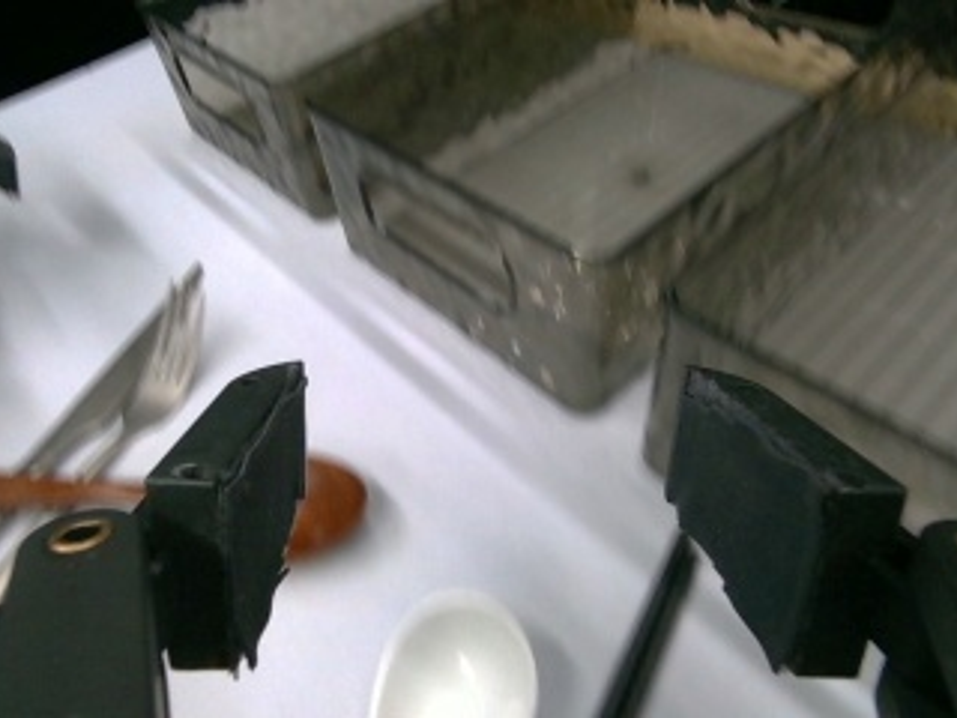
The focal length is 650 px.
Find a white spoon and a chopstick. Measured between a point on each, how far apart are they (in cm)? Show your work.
White spoon: at (459, 659), depth ≈ 17.3 cm
Chopstick: at (647, 629), depth ≈ 18.3 cm
Difference across the image ≈ 5.4 cm
Depth difference = 18.3 - 17.3 = 1.0 cm
Total distance = √(difference across the image² + depth difference²) = √(5.4² + 1.0²) = 5.5 cm
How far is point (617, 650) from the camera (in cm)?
18.2
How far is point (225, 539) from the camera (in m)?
0.066
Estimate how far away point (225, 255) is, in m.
0.326
